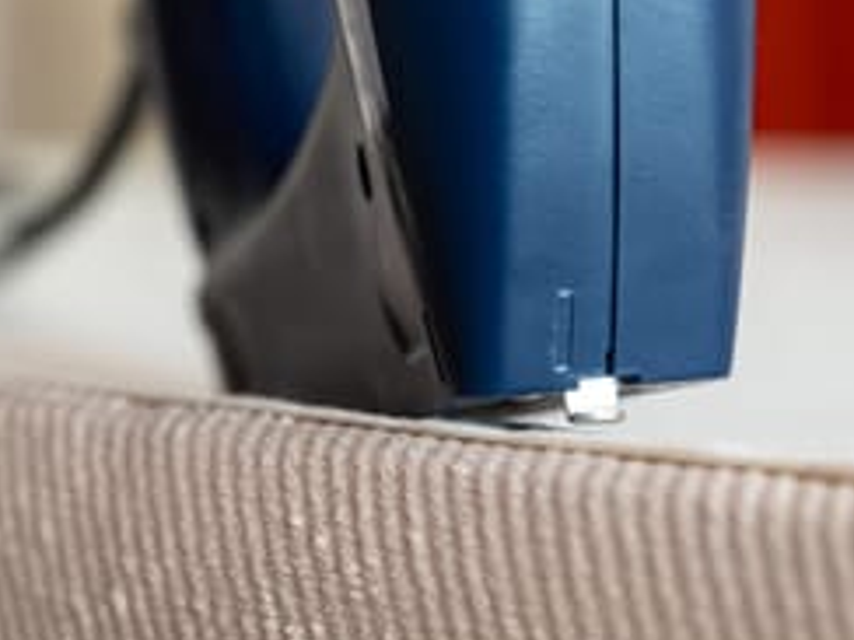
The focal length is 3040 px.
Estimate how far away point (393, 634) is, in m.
0.345
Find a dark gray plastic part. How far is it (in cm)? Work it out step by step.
Pixel: (330, 278)
Endpoints: (334, 54), (334, 403)
Size in pixels = 403 - 54 = 349 px
True size ≈ 4.5 cm
Distance from the camera = focal length · true size / size in pixels = 3040 · 4.5 / 349 = 39.2 cm
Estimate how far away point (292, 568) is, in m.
0.351
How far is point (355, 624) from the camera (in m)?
0.347
